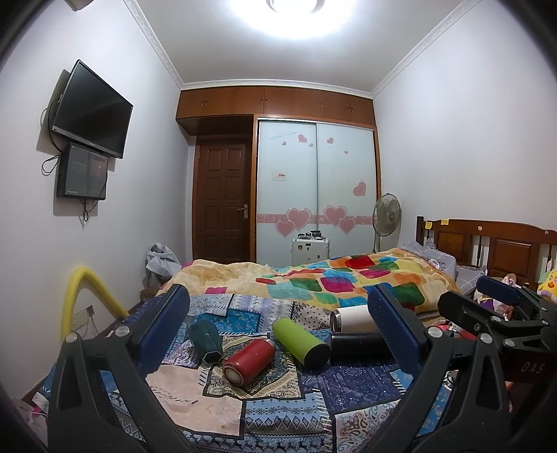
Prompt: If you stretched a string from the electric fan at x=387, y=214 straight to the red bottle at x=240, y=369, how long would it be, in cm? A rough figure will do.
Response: ~199 cm

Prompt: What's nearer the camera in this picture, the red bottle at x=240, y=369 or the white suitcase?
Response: the red bottle

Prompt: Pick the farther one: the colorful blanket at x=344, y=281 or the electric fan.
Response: the electric fan

